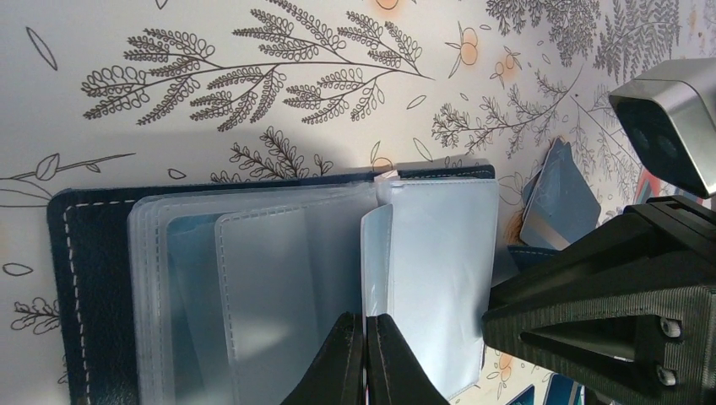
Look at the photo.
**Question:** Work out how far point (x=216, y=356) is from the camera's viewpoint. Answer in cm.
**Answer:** Roughly 10.3 centimeters from the viewpoint.

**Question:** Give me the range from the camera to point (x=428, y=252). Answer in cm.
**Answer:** I'd say 14.1 centimeters.

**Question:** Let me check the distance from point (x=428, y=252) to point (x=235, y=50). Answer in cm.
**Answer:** Just about 9.5 centimeters.

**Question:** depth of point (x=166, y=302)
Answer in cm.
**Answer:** Depth: 9.4 centimeters.

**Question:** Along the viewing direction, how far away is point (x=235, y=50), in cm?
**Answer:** About 9.8 centimeters from the camera.

